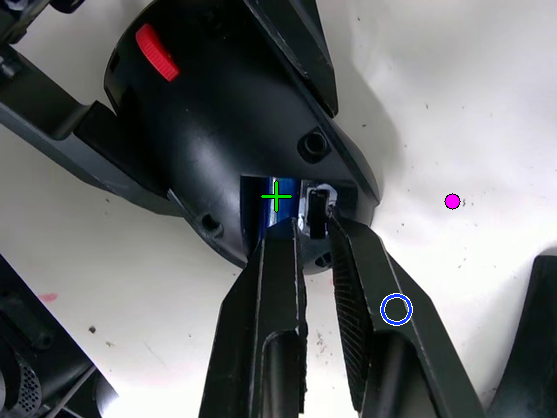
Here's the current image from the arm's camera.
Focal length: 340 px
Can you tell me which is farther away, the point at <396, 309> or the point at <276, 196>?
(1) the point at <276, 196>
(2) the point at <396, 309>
(1) the point at <276, 196>
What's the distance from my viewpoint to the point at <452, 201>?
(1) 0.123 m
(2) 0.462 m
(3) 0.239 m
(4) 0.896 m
(1) 0.123 m
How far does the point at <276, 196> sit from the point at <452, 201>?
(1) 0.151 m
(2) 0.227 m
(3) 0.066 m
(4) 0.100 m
(3) 0.066 m
